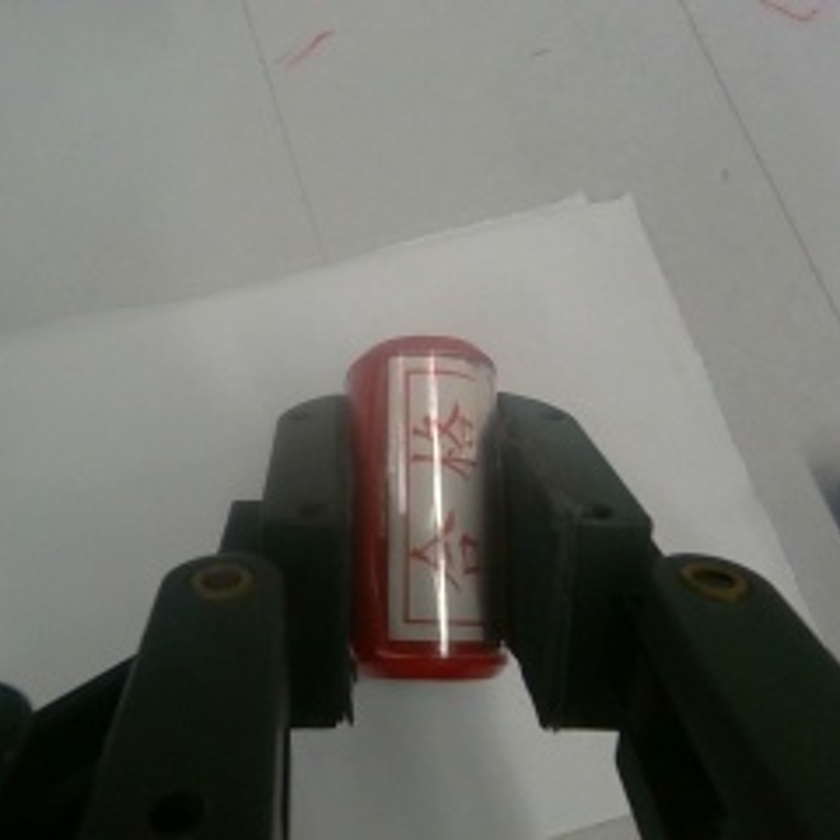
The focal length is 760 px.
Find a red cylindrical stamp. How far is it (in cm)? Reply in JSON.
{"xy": [421, 393], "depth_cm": 9.7}
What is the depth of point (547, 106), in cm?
15.8
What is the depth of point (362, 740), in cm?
12.4
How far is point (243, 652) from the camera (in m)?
0.062
